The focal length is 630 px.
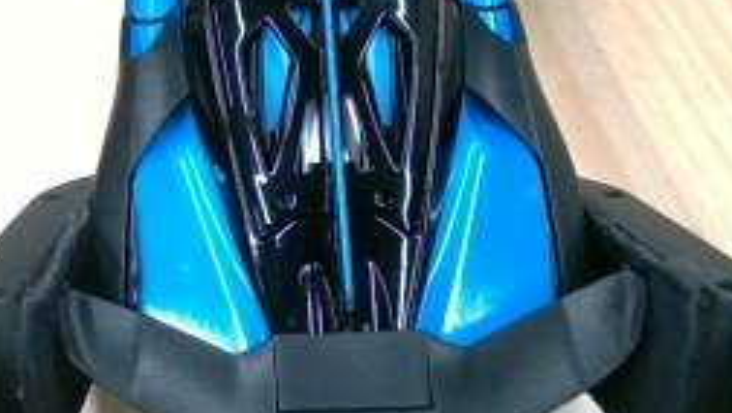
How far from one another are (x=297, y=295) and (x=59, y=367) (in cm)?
2.8

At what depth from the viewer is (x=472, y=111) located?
0.081 meters

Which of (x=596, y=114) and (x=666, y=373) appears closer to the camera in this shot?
(x=666, y=373)

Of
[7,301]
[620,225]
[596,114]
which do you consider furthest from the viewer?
[596,114]

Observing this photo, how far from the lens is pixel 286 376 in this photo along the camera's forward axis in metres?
0.064

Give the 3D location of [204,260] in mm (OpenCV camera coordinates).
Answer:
(-19, 6, 72)

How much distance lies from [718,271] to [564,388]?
0.020 metres

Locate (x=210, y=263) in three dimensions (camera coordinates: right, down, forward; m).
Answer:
(-0.018, 0.007, 0.072)

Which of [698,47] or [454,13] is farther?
[698,47]

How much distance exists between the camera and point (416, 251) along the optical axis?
0.247 feet

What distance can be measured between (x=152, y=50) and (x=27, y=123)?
0.051m

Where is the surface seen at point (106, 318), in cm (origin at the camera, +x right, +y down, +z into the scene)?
(-2.8, 1.2, 6.5)

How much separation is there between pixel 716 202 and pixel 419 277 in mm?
74

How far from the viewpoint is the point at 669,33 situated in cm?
13.4

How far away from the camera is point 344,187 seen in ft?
0.245

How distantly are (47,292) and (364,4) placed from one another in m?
0.050

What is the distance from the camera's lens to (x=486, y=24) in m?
0.085

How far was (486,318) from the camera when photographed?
0.244 feet

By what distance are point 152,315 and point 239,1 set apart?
4.0 cm

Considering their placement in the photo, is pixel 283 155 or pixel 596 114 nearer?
pixel 283 155

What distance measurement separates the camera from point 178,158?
0.244ft

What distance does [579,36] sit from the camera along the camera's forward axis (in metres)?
0.132

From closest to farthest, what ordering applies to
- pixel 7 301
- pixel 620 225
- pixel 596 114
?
pixel 7 301, pixel 620 225, pixel 596 114
